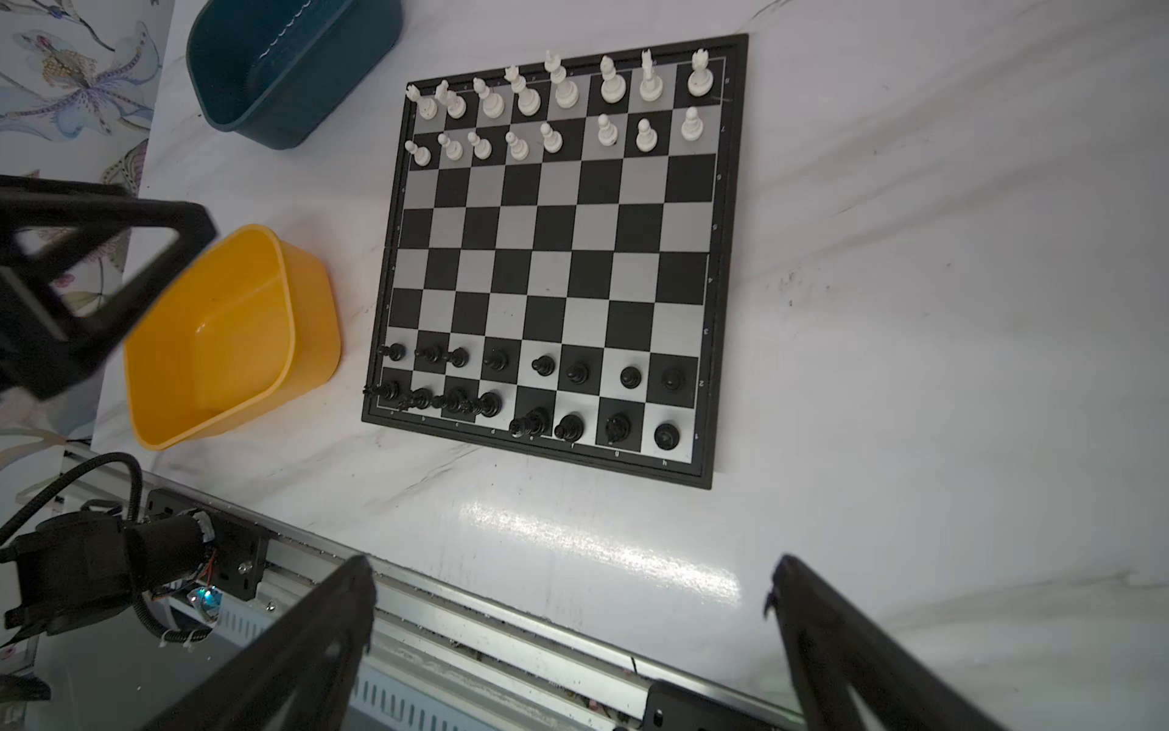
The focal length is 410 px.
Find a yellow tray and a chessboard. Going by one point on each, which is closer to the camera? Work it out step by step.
Yellow tray: pixel (233, 343), depth ≈ 48.3 cm
Chessboard: pixel (558, 260), depth ≈ 34.0 cm
Comparison: 34.0 < 48.3
Closer: chessboard
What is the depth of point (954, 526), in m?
0.26
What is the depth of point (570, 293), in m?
0.33
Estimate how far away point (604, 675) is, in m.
0.32
